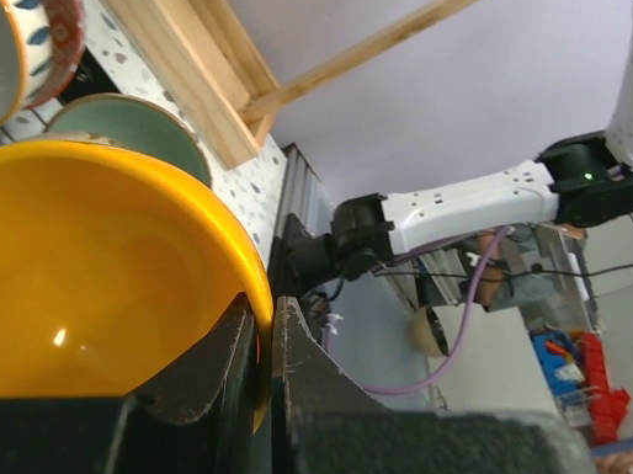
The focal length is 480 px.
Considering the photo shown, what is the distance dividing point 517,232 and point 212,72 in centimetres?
67.3

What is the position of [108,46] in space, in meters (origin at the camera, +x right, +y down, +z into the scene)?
(-0.217, -0.199, 0.483)

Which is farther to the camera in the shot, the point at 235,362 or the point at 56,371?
the point at 56,371

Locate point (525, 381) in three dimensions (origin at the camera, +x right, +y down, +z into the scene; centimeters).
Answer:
(106.2, 73.4, 250.2)

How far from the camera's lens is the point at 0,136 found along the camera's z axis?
1.068 ft

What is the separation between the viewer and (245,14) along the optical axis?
2.436 ft

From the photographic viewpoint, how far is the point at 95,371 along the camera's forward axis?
17.0cm

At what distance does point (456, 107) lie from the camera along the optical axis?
823 mm

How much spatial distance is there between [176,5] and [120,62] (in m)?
0.22

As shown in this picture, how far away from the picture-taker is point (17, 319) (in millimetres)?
159

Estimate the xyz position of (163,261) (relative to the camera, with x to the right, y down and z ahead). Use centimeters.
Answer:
(-5.7, 0.9, 17.5)

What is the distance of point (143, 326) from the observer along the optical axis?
0.586 feet

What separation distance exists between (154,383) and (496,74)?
2.712ft

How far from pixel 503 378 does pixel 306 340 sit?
8.937ft

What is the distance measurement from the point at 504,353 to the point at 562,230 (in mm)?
2016

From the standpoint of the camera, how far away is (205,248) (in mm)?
166

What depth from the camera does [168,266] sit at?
0.17m

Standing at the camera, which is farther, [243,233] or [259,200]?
[259,200]

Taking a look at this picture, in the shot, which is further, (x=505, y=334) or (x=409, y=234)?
(x=505, y=334)

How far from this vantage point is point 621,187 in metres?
0.53

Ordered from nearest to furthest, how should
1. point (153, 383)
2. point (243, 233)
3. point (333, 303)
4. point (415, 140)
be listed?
1. point (153, 383)
2. point (243, 233)
3. point (333, 303)
4. point (415, 140)

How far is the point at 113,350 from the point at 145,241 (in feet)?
0.14

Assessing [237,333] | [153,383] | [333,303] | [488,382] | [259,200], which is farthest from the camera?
[488,382]
